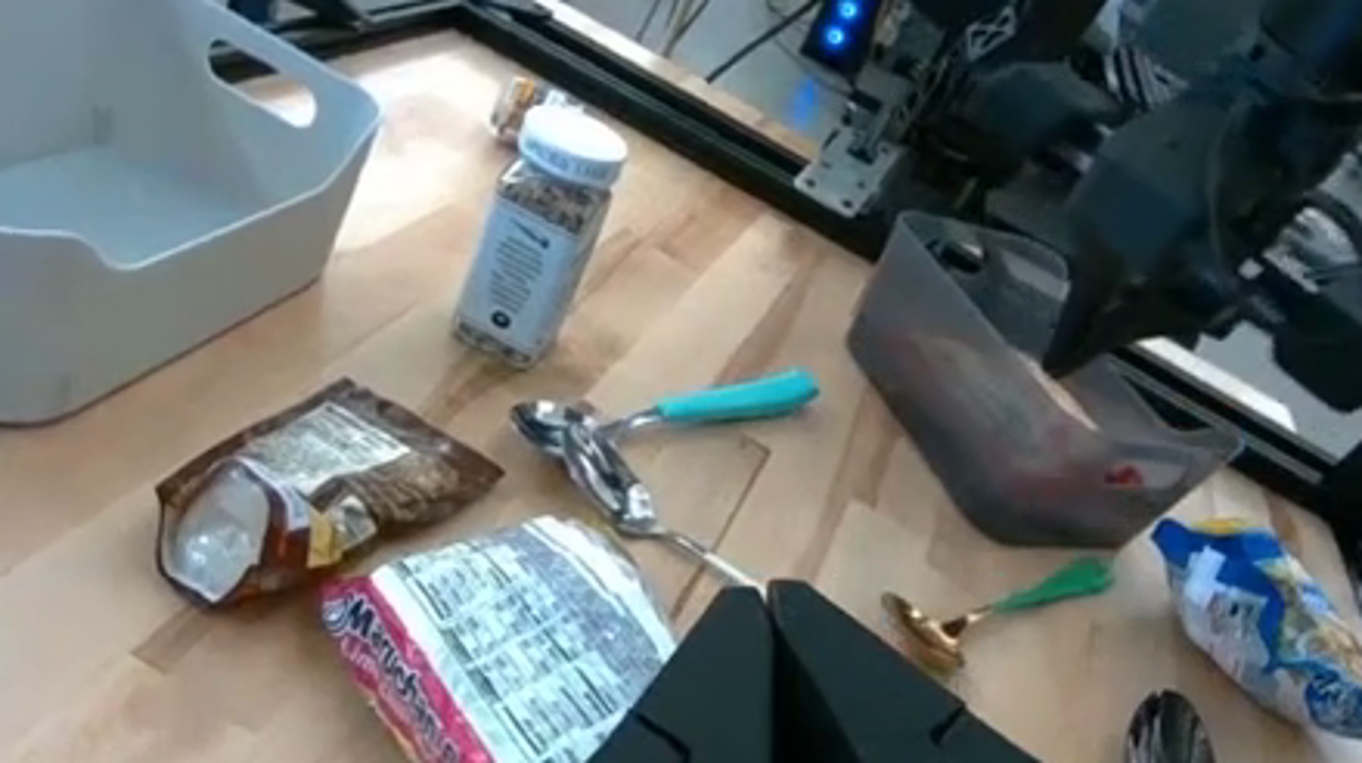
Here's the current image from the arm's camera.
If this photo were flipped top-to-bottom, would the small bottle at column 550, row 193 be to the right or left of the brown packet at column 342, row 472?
Right.
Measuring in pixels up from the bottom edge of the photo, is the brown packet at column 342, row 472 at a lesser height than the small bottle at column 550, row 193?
Yes.
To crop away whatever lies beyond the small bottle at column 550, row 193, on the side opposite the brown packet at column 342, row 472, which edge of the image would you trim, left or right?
Right.
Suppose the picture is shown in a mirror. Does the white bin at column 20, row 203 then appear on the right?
Yes.
